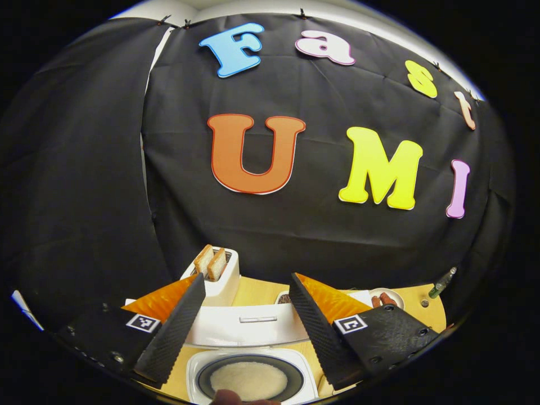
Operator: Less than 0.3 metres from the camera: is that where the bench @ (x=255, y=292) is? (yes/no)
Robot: No
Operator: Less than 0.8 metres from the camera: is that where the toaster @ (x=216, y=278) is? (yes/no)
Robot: Yes
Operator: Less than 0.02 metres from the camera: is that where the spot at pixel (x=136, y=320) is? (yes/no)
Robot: No
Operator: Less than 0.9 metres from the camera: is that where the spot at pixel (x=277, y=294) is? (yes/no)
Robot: Yes
